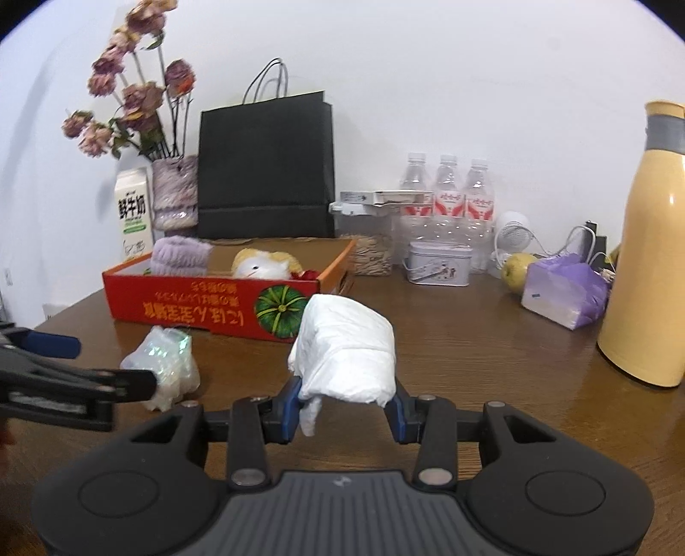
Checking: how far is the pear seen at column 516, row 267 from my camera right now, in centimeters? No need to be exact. 44
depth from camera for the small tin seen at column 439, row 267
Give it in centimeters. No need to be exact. 50
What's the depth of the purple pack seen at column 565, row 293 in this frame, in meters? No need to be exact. 0.35
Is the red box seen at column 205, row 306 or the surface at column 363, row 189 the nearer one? red box seen at column 205, row 306
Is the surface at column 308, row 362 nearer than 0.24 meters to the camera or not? yes
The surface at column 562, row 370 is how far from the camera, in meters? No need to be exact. 0.27
